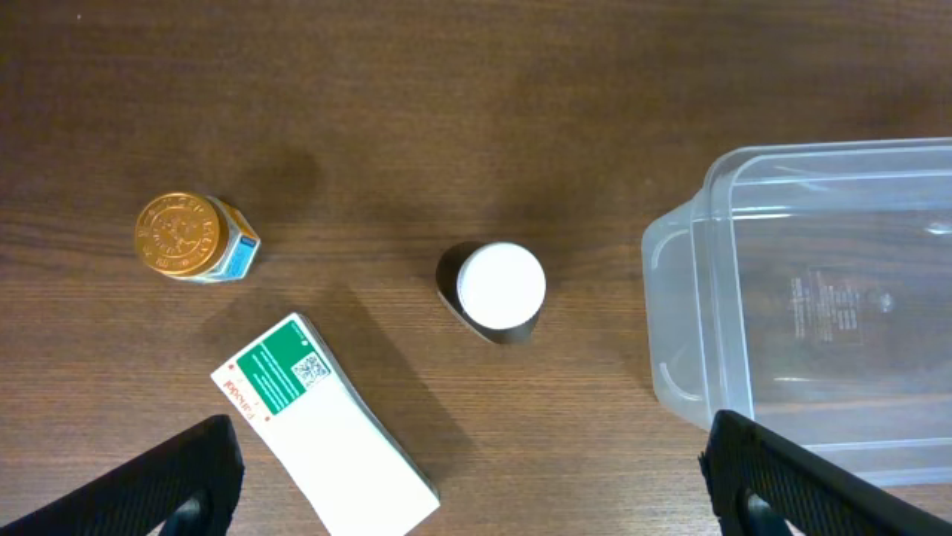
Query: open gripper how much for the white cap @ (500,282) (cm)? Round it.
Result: 3 cm
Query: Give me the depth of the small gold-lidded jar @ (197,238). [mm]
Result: 219 mm
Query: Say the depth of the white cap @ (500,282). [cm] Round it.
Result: 16 cm
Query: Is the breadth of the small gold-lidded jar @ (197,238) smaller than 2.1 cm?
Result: Nope
